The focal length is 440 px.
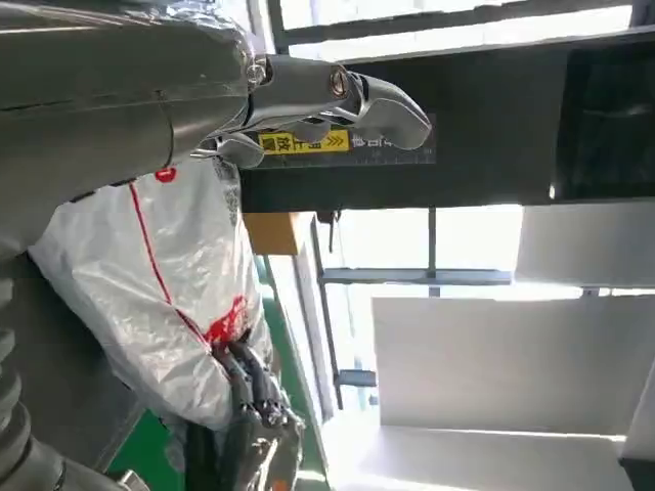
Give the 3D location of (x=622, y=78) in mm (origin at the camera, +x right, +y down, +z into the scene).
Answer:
(242, -137, 360)

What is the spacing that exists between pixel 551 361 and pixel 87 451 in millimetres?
3451

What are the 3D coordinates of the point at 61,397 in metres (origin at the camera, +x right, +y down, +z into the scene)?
(-0.220, 0.126, 0.354)

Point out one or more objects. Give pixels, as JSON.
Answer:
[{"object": "parcel", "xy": [177, 287]}]

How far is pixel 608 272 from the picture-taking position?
2802 mm

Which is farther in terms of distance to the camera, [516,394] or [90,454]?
[516,394]

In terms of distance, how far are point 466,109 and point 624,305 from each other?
312.5cm

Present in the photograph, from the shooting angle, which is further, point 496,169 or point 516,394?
point 516,394

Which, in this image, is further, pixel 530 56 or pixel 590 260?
pixel 590 260

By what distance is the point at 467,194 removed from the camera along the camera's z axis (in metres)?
0.43

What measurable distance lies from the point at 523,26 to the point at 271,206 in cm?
279.4

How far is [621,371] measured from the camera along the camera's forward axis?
309.8cm

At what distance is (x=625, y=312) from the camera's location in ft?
9.53

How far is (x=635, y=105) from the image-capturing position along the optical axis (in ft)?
1.21

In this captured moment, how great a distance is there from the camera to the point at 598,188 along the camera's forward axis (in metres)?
0.41

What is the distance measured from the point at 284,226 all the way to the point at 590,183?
1.324 ft

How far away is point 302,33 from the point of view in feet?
9.80

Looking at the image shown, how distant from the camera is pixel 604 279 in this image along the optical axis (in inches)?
111.51
